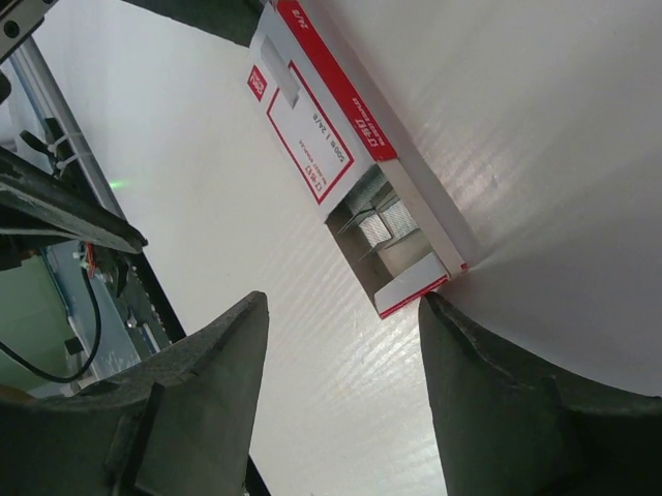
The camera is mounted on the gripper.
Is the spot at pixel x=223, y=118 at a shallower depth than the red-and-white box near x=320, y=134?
No

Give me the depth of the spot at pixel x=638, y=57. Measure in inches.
About 3.4 in

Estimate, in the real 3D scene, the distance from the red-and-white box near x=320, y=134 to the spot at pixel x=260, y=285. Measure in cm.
About 11.3 cm

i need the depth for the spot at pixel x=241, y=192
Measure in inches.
About 8.9 in

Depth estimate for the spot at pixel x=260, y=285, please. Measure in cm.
About 23.9 cm

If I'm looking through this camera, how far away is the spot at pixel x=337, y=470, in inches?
About 9.2 in

